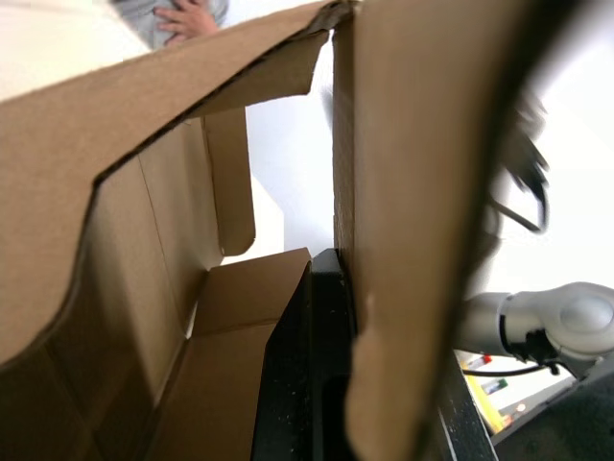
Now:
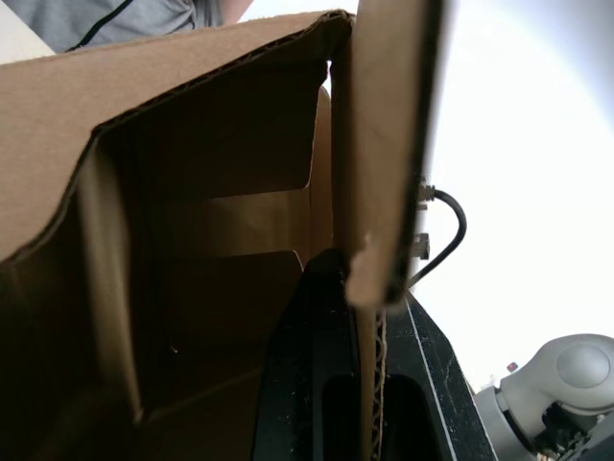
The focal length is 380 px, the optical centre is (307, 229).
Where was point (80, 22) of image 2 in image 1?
out of view
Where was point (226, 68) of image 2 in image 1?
on the gripper
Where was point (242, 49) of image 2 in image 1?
on the gripper
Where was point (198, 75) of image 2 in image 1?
on the gripper
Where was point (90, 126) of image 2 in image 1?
on the gripper
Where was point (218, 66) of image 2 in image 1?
on the gripper
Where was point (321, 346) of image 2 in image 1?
on the gripper
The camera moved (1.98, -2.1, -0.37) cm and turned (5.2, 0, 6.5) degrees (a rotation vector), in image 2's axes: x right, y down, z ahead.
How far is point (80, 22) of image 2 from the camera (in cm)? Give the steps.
In image 1: out of view, so can't triangulate
Estimated depth ≈ 66.0 cm
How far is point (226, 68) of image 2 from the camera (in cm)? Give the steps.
In image 1: it moves with the camera, so can't triangulate
Estimated depth ≈ 5.4 cm
